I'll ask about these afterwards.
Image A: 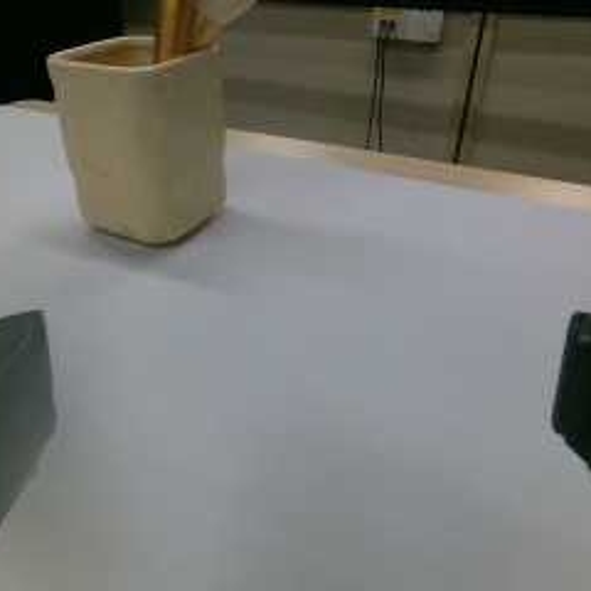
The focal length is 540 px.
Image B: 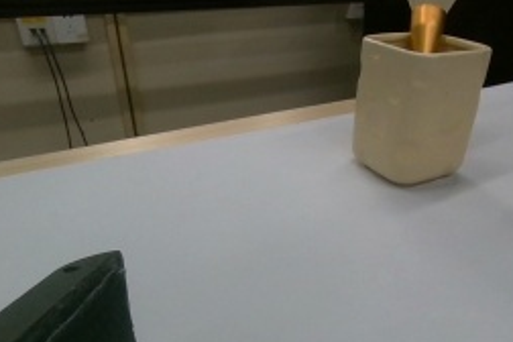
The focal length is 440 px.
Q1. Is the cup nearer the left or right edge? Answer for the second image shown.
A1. right

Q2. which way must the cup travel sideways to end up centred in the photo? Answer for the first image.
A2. right

